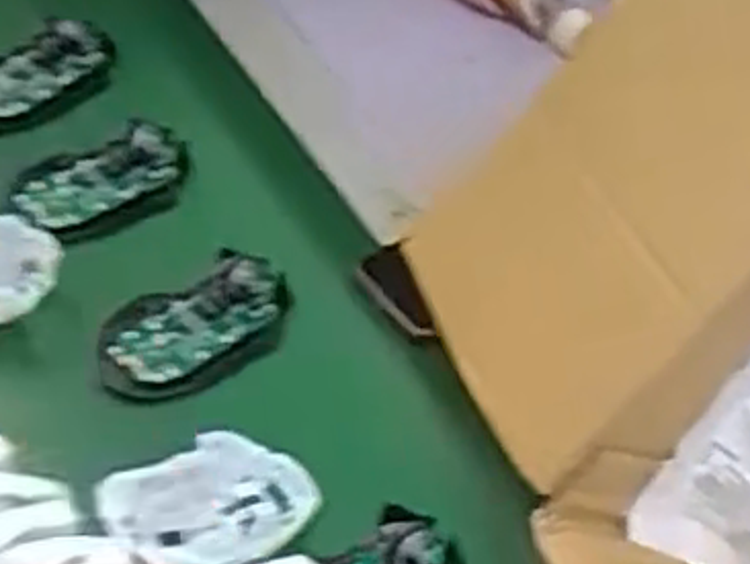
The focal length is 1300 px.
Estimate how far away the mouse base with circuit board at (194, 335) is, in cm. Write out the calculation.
Opposite edges: (101, 381), (288, 282)
Actual span ~ 11.9 cm
Apparent span = sqrt((288 - 101)**2 + (381 - 282)**2) = 212 px
Depth = focal length * actual span / apparent span = 1300 * 11.9 / 212 = 73.0 cm
